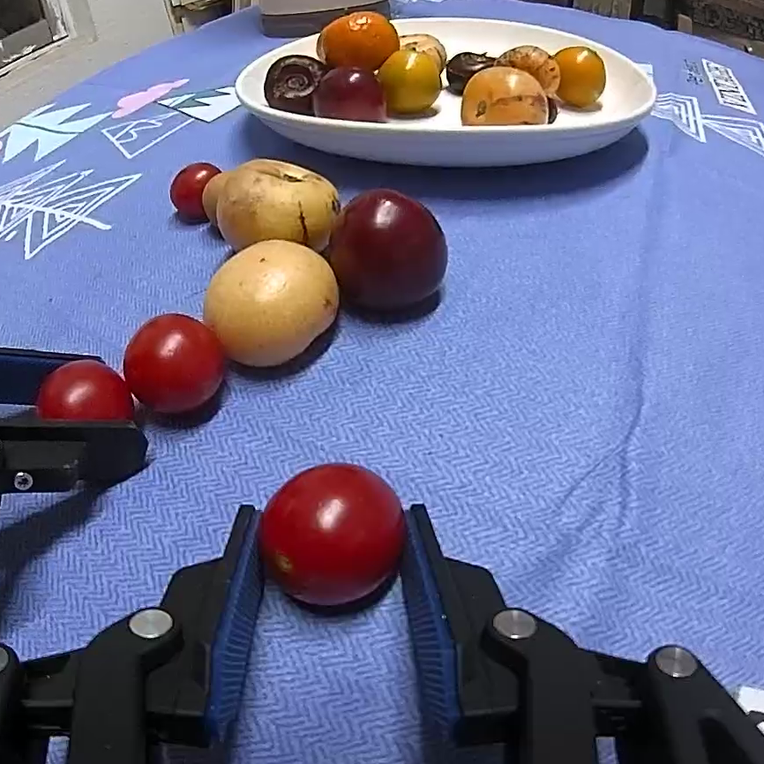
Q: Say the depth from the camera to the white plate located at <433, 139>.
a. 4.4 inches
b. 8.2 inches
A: b
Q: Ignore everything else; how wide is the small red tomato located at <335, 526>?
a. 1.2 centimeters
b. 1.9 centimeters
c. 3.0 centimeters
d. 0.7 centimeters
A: c
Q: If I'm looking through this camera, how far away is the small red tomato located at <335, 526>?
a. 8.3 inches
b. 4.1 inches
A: b
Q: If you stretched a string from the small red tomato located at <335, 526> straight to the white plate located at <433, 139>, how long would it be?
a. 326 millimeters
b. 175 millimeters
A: b
